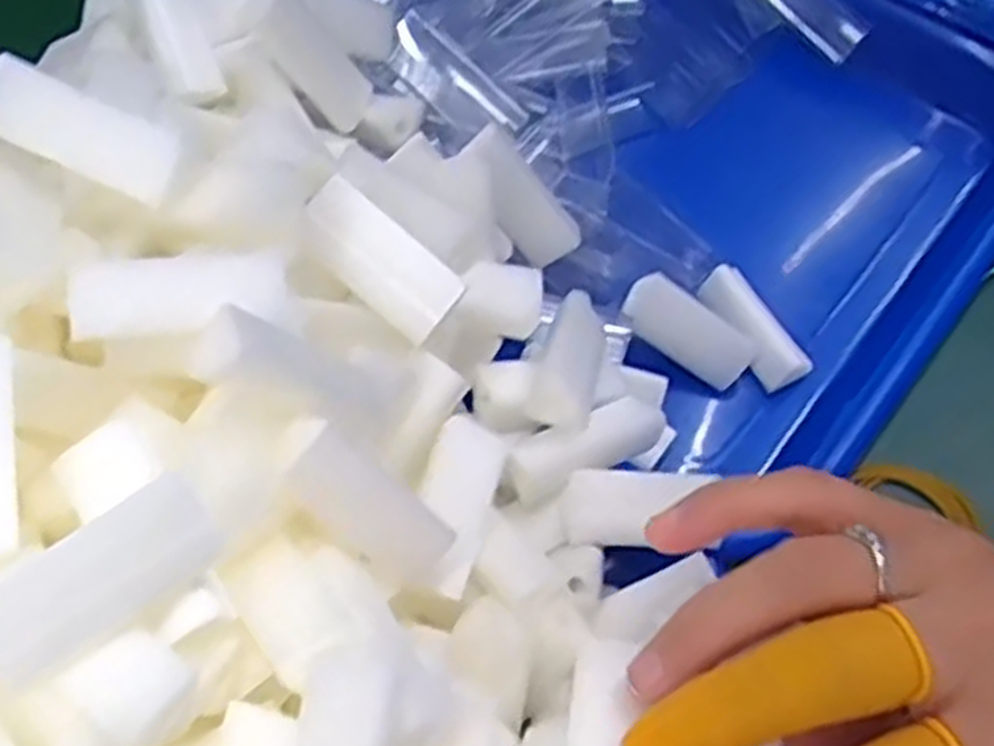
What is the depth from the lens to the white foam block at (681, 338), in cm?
33.5
